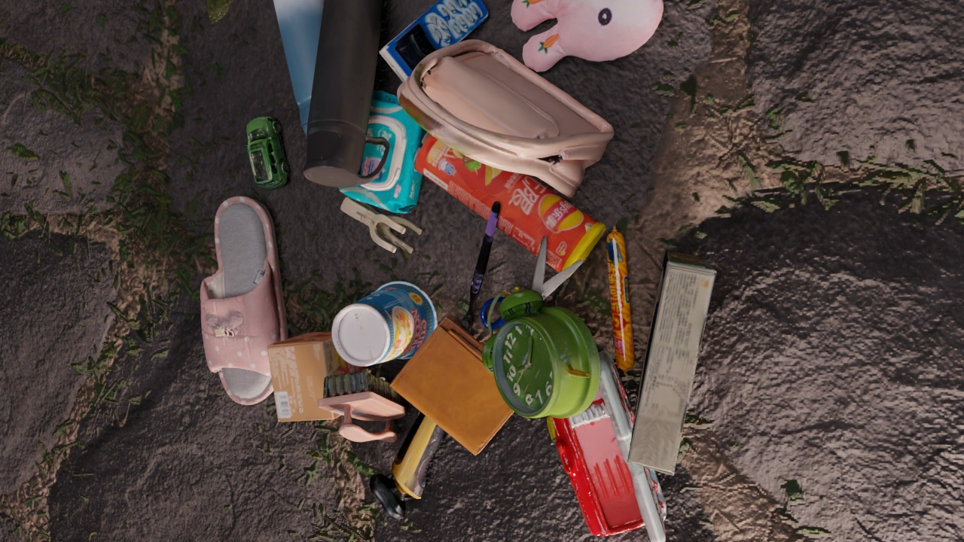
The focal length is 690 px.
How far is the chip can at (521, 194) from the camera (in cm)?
76.0
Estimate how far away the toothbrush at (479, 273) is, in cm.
77.2
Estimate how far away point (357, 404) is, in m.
0.767
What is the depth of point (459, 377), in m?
0.777
